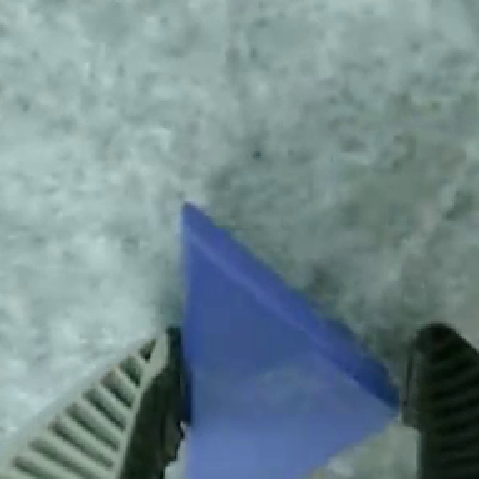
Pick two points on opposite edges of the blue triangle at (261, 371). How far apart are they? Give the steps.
Real span ~ 3.4 cm
Edges: (183, 373), (385, 370)
Apparent span = sqrt((385 - 183)**2 + (373 - 370)**2) = 202 px
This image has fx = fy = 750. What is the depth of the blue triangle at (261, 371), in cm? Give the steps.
Distance from the camera = focal length * real span / apparent span = 750 * 3.4 / 202 = 12.6 cm
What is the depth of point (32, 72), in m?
0.111
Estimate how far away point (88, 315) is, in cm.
12.8
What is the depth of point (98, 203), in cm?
12.0
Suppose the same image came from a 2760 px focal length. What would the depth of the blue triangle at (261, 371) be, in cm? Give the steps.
Distance from the camera = focal length * real span / apparent span = 2760 * 3.4 / 202 = 46.5 cm
